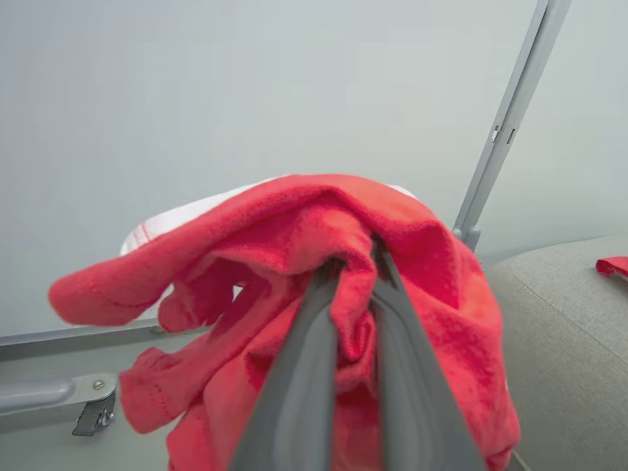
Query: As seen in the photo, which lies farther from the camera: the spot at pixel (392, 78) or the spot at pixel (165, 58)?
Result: spot at pixel (392, 78)
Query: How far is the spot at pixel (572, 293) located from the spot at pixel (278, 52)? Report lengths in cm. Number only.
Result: 53.7
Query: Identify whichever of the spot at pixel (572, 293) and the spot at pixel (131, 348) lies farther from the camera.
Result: spot at pixel (131, 348)
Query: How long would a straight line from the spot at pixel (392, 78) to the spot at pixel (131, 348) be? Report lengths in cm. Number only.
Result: 69.8
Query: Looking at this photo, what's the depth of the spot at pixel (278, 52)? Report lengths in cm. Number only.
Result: 44.4
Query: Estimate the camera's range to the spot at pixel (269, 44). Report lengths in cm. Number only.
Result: 43.5
